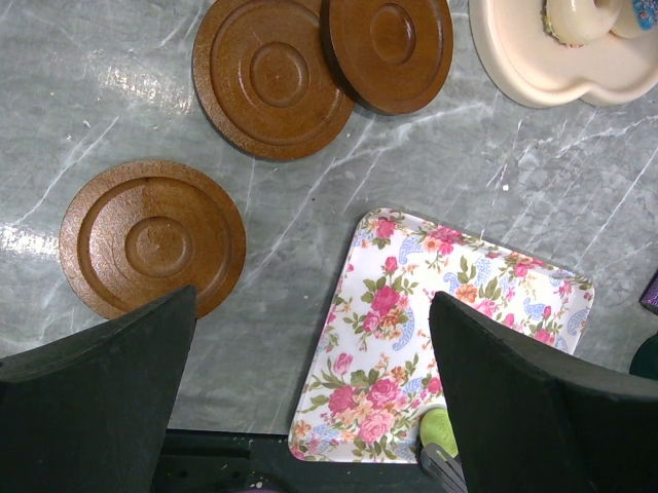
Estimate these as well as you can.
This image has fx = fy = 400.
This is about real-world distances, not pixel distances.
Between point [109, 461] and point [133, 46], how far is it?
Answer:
The distance separating point [133, 46] and point [109, 461] is roughly 23.1 cm.
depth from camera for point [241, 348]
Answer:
The range from the camera to point [241, 348] is 30.0 cm.
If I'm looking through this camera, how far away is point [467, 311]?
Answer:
Point [467, 311] is at a depth of 11.9 cm.
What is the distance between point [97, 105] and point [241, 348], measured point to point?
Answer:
A straight line from point [97, 105] to point [241, 348] would be 18.6 cm long.
